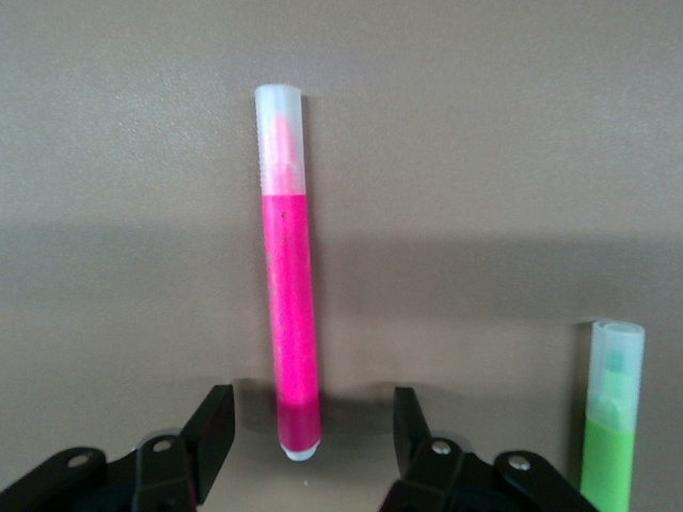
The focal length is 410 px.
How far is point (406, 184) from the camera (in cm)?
14.5
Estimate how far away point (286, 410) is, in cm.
14.8
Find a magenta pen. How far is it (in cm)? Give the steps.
Position in the image: (291, 320)
Opposite edges: (277, 85), (300, 459)
Size in the image = sqrt((300 - 277)^2 + (459 - 85)^2) = 375 px
Real size: about 13.1 cm
Depth = focal length * real size / size in the image = 410 * 13.1 / 375 = 14.3 cm
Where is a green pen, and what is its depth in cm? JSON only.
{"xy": [612, 416], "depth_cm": 14.3}
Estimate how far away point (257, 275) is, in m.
0.15
